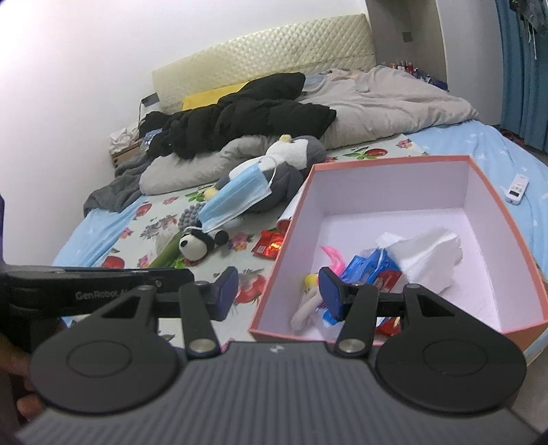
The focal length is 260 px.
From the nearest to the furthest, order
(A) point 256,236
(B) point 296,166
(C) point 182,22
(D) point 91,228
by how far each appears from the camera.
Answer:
1. (A) point 256,236
2. (B) point 296,166
3. (D) point 91,228
4. (C) point 182,22

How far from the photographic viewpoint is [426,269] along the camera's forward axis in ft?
0.88

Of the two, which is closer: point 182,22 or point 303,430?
point 303,430

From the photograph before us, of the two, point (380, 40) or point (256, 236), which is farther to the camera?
point (380, 40)

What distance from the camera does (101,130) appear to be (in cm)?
160.1

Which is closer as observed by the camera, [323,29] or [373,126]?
[373,126]

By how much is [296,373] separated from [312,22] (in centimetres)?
213.1

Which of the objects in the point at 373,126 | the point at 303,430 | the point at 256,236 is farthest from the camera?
the point at 373,126

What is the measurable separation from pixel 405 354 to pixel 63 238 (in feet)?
5.90

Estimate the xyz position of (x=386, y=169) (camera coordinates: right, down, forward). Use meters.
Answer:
(0.196, -0.078, 0.427)

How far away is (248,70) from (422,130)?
1.52 m

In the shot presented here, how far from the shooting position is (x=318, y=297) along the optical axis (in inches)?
12.75

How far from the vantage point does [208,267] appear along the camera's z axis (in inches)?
19.43

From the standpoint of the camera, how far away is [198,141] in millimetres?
836

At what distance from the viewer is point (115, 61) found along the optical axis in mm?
1615

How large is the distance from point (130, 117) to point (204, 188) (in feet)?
5.57

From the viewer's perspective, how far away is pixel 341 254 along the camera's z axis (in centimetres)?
42.8

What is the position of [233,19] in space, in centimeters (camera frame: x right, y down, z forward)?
(-35.2, -154.0, 157.3)

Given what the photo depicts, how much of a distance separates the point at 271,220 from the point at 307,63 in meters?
1.67

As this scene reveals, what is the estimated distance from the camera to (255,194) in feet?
1.59

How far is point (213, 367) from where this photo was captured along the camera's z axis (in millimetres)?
52

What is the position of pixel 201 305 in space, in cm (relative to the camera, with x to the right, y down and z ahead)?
(-2.7, 3.3, 8.5)

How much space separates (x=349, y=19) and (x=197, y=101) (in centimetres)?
137.4
